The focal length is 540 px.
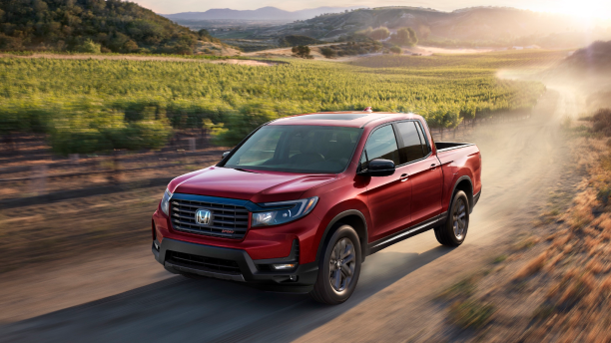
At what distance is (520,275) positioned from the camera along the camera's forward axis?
227 inches

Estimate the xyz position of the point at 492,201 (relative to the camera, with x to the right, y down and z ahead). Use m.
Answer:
(3.71, 0.60, 10.75)

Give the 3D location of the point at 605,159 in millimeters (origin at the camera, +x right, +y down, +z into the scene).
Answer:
(9929, -413, 17953)

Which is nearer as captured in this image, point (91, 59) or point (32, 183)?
point (32, 183)

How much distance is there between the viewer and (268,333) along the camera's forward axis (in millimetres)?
4367

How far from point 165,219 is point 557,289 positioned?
3.80 m

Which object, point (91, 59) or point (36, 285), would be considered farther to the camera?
point (91, 59)

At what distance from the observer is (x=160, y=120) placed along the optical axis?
1463 centimetres

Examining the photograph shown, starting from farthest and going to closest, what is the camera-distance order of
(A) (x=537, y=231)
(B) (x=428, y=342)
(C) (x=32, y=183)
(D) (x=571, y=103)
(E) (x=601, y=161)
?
(D) (x=571, y=103), (E) (x=601, y=161), (C) (x=32, y=183), (A) (x=537, y=231), (B) (x=428, y=342)

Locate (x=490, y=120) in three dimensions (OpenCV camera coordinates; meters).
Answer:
(16.80, -4.67, 49.22)

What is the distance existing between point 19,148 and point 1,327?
1140 cm

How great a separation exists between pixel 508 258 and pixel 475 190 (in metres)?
1.49

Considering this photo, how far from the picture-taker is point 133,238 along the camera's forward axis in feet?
25.2

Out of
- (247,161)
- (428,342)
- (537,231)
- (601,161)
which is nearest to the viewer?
(428,342)

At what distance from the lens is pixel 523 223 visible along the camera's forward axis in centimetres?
859

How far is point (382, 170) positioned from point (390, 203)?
56 cm

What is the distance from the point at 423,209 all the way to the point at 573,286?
1.73 meters

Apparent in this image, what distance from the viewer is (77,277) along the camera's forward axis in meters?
5.84

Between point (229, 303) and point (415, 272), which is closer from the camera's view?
point (229, 303)

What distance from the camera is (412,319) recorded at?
466cm

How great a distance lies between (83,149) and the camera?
1223 cm

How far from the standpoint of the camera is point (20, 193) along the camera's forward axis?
1082 centimetres

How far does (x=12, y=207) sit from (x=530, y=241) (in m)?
8.64
